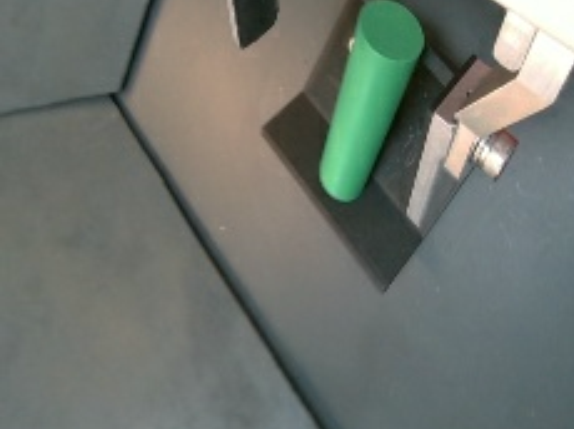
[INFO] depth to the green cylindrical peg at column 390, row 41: 182 mm
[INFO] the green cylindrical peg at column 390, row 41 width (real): 30 mm
